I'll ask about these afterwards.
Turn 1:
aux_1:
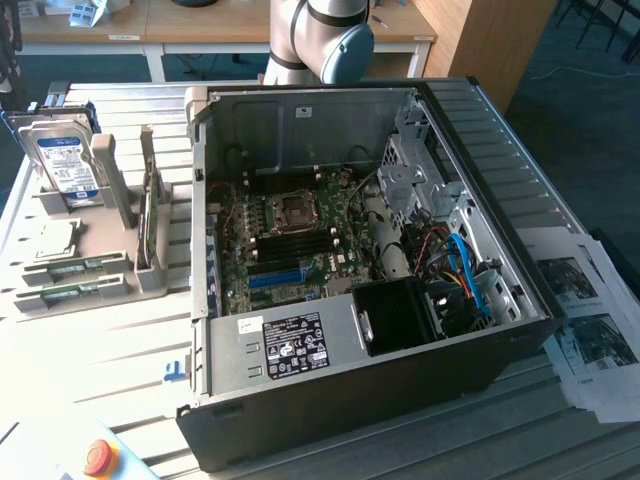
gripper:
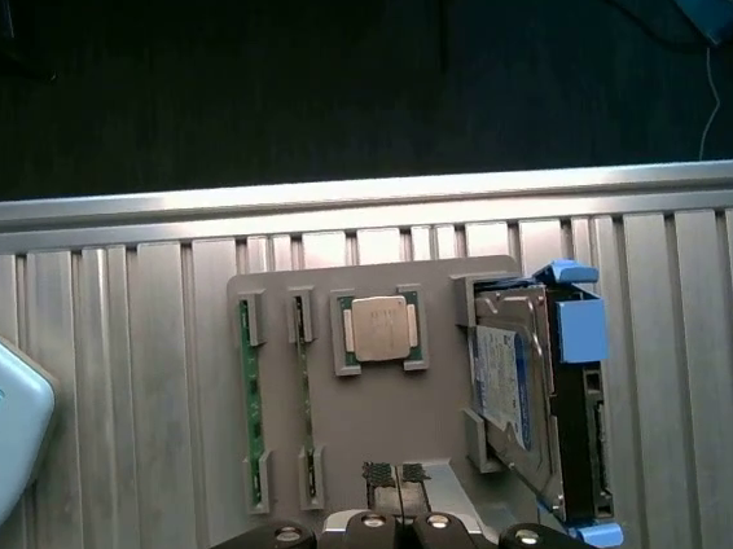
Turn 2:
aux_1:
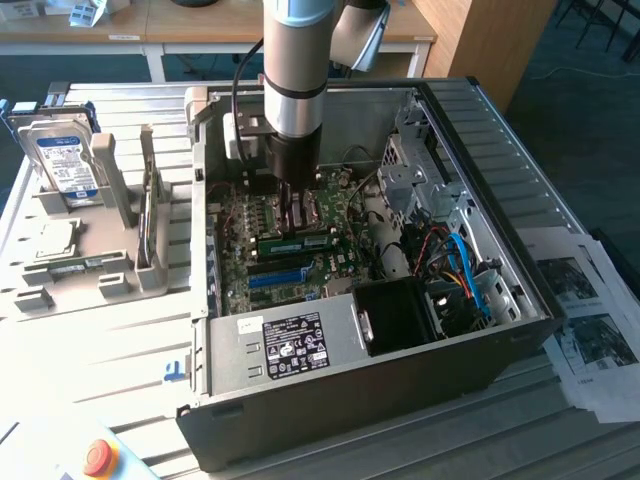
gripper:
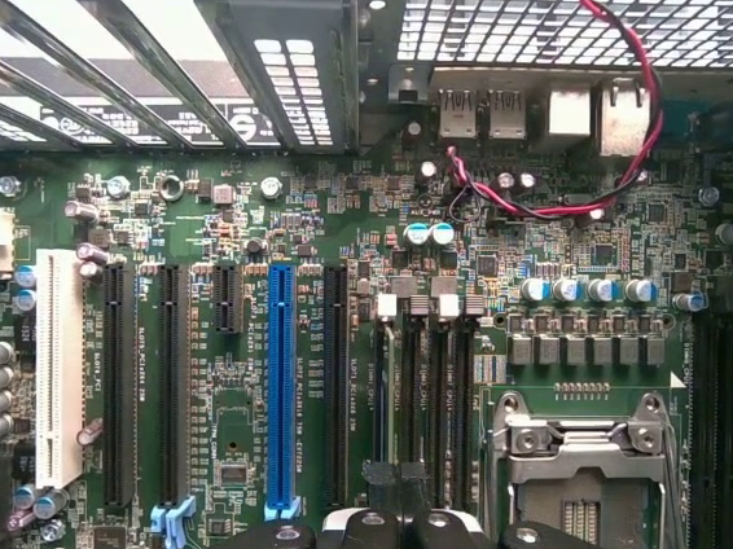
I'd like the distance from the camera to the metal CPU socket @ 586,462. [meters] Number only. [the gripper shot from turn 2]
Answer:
0.189
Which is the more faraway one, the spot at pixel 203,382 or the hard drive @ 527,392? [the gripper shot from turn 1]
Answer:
spot at pixel 203,382
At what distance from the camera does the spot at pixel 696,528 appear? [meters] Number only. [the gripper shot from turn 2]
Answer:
0.196
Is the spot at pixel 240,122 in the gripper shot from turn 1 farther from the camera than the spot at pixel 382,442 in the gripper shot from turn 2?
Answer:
Yes.
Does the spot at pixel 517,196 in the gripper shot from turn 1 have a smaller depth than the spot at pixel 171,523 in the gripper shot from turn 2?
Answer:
No.
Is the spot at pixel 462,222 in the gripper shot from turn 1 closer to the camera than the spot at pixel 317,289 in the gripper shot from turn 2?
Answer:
No.
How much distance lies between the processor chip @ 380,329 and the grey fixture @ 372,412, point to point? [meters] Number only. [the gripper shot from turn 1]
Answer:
0.060
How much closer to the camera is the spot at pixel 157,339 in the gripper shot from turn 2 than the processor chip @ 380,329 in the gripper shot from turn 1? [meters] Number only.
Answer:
0.152
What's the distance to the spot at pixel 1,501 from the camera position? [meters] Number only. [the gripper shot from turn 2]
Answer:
0.185
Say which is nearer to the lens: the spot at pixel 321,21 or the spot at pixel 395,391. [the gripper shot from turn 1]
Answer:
spot at pixel 395,391
